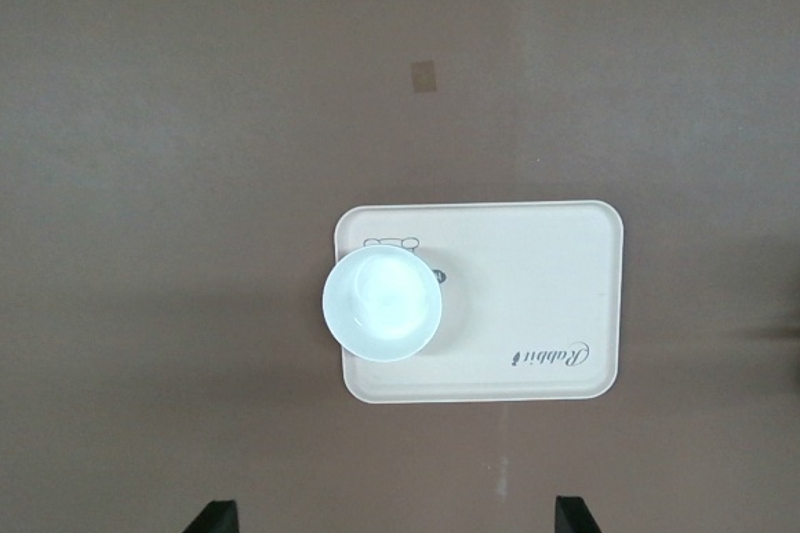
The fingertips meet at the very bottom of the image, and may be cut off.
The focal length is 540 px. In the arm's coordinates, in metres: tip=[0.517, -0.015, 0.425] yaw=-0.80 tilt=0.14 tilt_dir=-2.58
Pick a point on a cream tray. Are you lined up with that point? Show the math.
Cream tray: pixel (540, 266)
Spot straight below the gripper: (433, 285)
Error right in the picture ~ 0.114 m
Error up in the picture ~ 0.008 m
Picture right, in the arm's axes = (cos(yaw), sin(yaw)) = (cos(-0.80), sin(-0.80)) = (0.697, -0.717)
Picture up, in the arm's axes = (-sin(yaw), cos(yaw)) = (0.717, 0.697)
Move = error right * picture right + error up * picture up = 0.114 * (0.697, -0.717) + 0.008 * (0.717, 0.697) = (0.085, -0.076) m
Target = tip + move = (0.517, -0.015) + (0.085, -0.076) = (0.602, -0.091) m
Length of the move = sqrt(0.085**2 + (-0.076)**2) = 0.114 m
Lined up (within 0.02 m)? 0.114 >= 0.02, so no
